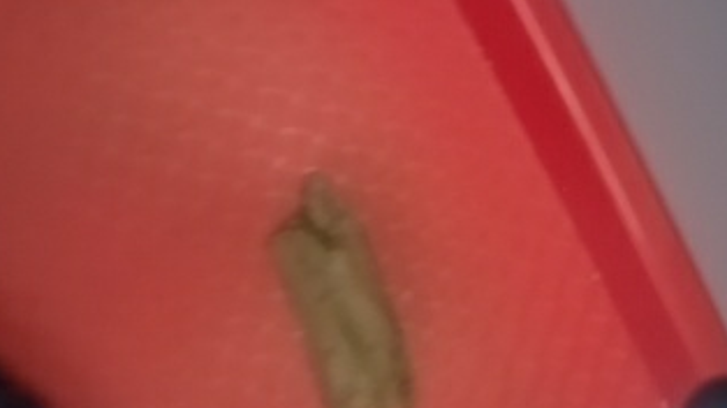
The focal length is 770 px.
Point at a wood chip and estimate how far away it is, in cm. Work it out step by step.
Pixel: (346, 309)
Opposite edges: (297, 320), (385, 289)
Size in the image = √((385 − 297)² + (320 − 289)²) = 93 px
Real size ≈ 2.2 cm
Distance = focal length × real size ÷ size in the image = 770 × 2.2 ÷ 93 = 18.2 cm
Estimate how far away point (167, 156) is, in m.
0.187
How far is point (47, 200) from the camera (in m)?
0.184
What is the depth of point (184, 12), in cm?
18.5
